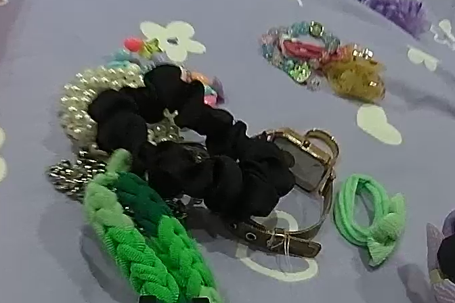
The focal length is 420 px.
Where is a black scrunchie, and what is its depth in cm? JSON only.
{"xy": [245, 176], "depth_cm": 16.3}
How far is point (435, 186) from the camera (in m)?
0.230
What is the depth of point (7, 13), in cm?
24.1
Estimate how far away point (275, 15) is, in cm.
29.8
